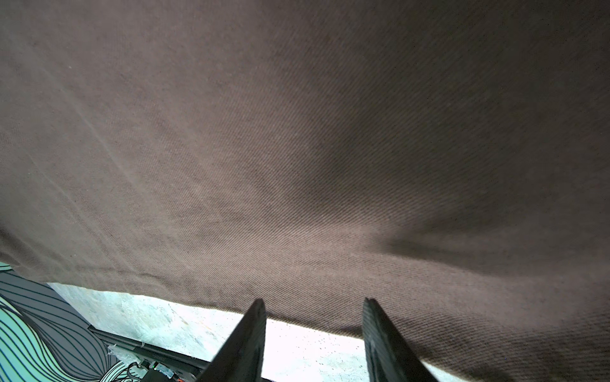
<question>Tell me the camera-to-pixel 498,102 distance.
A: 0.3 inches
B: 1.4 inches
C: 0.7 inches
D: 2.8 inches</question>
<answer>D</answer>
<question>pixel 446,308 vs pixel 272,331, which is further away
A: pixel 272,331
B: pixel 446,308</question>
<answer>A</answer>
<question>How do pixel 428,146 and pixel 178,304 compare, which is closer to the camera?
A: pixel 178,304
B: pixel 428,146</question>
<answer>B</answer>
